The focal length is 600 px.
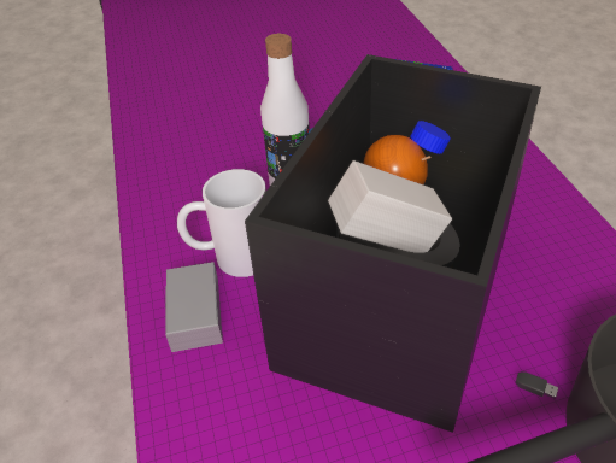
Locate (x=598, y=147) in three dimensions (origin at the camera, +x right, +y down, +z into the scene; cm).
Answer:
(95.5, -27.5, 190.6)

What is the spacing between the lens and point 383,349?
1.784 ft

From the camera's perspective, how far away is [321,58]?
113.2 cm

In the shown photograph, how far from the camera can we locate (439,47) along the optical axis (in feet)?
3.761

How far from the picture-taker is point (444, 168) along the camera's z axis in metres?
0.746

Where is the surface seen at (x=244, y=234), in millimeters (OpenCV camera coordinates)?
(-72, 3, 703)

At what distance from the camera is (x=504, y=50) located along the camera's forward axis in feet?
7.849

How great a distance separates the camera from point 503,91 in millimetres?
642

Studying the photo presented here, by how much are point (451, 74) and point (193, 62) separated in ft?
2.055

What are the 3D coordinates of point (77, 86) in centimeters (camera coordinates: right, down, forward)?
(-85.0, -54.2, 231.0)

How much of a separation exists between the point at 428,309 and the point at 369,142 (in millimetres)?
335

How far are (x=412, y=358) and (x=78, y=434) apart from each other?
1.003 metres

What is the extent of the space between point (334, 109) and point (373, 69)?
11.3 centimetres

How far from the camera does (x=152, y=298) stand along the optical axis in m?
0.736

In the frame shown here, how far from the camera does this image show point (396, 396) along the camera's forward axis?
58.9 centimetres

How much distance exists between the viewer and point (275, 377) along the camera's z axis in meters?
0.649
